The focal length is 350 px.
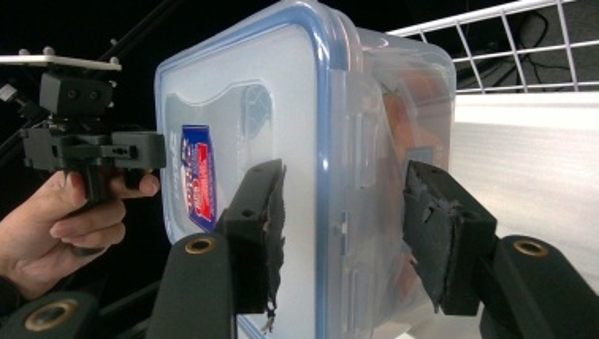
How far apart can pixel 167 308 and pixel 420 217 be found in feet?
0.210

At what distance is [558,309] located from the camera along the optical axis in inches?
1.98

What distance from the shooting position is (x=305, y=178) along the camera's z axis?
0.315ft

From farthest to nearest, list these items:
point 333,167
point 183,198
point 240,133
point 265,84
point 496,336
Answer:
point 183,198, point 240,133, point 265,84, point 333,167, point 496,336

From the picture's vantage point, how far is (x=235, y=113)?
16.2cm

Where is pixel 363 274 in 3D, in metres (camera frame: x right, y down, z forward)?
(0.018, 0.030, 0.096)

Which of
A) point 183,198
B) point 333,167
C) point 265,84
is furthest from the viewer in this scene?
point 183,198

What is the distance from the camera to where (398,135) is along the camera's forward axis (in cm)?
10.7

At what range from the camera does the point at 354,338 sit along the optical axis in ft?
0.313

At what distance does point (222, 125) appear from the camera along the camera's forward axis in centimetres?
17.7

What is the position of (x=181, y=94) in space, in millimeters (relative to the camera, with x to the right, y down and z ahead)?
(-75, -48, 221)

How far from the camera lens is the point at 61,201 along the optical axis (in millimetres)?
279

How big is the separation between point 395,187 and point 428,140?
0.107 ft

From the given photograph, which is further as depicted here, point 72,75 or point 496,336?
point 72,75

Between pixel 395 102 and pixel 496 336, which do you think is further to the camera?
pixel 395 102

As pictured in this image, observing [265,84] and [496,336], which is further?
[265,84]

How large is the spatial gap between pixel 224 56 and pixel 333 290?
12.1 centimetres

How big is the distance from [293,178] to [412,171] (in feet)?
0.111

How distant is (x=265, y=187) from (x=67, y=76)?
10.99 inches

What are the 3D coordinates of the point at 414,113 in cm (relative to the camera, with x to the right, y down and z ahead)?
(3.8, -1.9, 11.3)

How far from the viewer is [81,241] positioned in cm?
29.8

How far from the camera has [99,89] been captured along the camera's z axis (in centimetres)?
30.4

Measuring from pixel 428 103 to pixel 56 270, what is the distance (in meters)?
0.347
